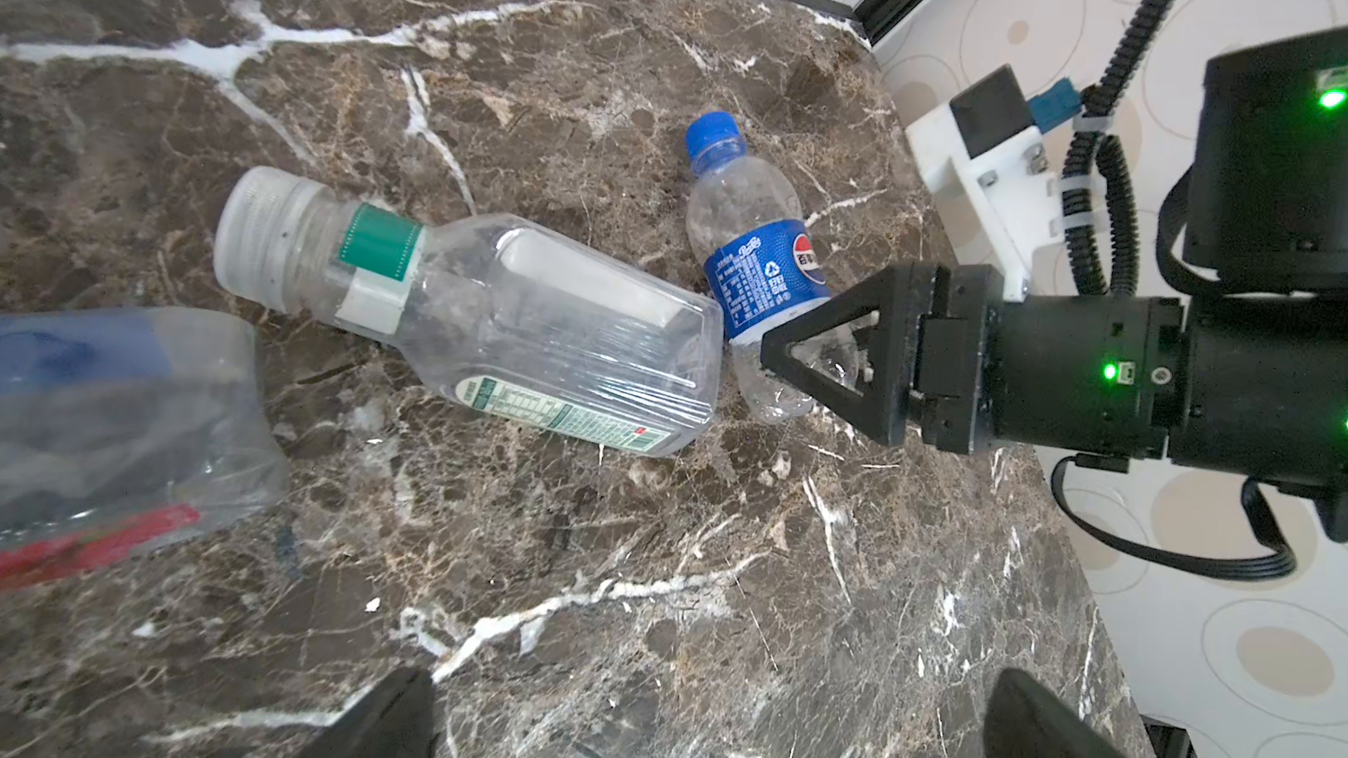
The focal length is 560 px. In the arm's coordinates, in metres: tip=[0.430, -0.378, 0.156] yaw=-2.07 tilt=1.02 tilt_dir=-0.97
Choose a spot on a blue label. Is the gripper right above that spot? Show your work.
Blue label: at (762, 271)
Spot straight below the gripper: (470, 671)
Gap right in the image: about 0.100 m
Gap up in the image: about 0.166 m
Image right, in the arm's axes = (cos(yaw), sin(yaw)) = (cos(-2.07), sin(-2.07)) = (-0.479, -0.878)
Image up, in the arm's axes = (-sin(yaw), cos(yaw)) = (0.878, -0.479)
Move = gap right * image right + gap up * image up = 0.100 * (-0.479, -0.878) + 0.166 * (0.878, -0.479) = (0.098, -0.167) m
Target = tip + move = (0.430, -0.378) + (0.098, -0.167) = (0.528, -0.545) m
Distance to move = sqrt(0.098^2 + (-0.167)^2) = 0.194 m
Lined up (within 0.02 m)? 0.194 >= 0.02, so no
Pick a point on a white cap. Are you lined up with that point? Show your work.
White cap: at (263, 212)
Spot straight below the gripper: (470, 671)
Gap right in the image: about -0.088 m
Gap up in the image: about 0.119 m
Image right, in the arm's axes = (cos(yaw), sin(yaw)) = (cos(-2.07), sin(-2.07)) = (-0.479, -0.878)
Image up, in the arm's axes = (-sin(yaw), cos(yaw)) = (0.878, -0.479)
Move = gap right * image right + gap up * image up = -0.088 * (-0.479, -0.878) + 0.119 * (0.878, -0.479) = (0.147, 0.020) m
Target = tip + move = (0.430, -0.378) + (0.147, 0.020) = (0.577, -0.358) m
Distance to move = sqrt(0.147^2 + 0.020^2) = 0.148 m
Lined up (within 0.02 m)? 0.148 >= 0.02, so no
